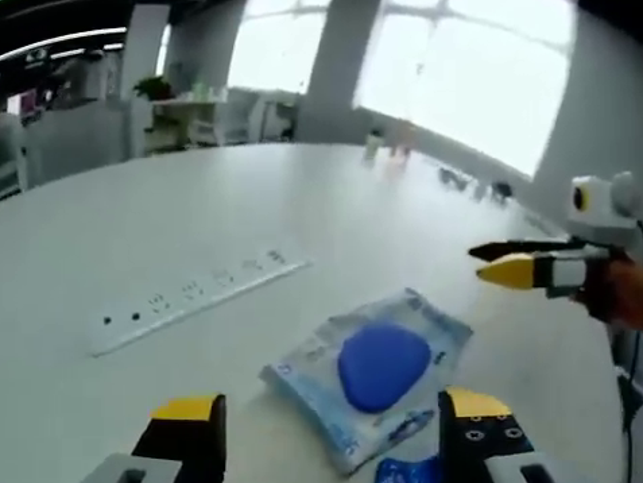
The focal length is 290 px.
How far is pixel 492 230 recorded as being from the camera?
0.753 meters

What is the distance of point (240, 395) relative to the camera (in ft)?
0.658

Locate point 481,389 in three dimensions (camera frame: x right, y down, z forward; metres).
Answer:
(0.178, 0.157, 0.248)

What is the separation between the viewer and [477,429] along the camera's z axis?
68mm

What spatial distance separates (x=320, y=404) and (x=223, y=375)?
8.6 cm

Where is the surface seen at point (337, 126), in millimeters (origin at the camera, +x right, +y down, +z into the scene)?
(158, -1155, 2702)

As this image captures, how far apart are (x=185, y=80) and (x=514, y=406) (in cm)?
595.3

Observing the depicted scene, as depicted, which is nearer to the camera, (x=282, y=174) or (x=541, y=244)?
(x=541, y=244)

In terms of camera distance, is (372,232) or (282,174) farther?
(282,174)

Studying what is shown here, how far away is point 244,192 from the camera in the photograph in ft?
1.827

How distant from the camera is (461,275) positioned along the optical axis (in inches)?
17.86

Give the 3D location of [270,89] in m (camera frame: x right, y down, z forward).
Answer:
(-0.626, -1.895, 3.166)

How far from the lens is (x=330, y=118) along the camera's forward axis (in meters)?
2.724

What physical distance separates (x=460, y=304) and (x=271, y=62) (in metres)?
3.632

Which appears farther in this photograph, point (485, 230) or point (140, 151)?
point (140, 151)

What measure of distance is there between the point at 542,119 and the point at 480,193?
1148mm

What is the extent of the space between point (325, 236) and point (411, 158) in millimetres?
1195

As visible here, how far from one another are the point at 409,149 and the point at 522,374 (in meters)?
1.043

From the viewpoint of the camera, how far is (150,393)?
17.8 centimetres

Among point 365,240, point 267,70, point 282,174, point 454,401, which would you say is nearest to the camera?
point 454,401

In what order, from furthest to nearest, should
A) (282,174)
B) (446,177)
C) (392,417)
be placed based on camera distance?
1. (446,177)
2. (282,174)
3. (392,417)

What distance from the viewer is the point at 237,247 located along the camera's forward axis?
383 millimetres

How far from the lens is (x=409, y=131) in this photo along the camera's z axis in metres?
2.265
